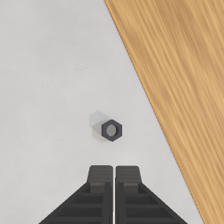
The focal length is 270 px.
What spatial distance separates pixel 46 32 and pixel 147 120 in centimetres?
9.0

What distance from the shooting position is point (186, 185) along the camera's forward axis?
196 millimetres

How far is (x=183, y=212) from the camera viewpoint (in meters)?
0.194

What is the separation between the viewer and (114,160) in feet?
0.600

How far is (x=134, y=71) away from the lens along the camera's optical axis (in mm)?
189

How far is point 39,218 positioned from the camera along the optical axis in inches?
6.65

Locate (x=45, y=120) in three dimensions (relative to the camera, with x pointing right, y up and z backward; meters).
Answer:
(-0.043, -0.005, -0.173)

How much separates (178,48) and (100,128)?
82 mm

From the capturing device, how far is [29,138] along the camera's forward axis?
170 millimetres

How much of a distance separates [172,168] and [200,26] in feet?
0.351

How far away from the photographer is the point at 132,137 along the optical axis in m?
0.187

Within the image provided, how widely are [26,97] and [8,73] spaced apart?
0.059ft

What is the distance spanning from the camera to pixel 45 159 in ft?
0.563

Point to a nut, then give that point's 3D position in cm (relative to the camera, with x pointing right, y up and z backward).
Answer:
[117, 130], at (0.4, -1.2, -18.0)

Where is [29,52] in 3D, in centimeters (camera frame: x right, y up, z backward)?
(-5.3, 3.8, -17.2)
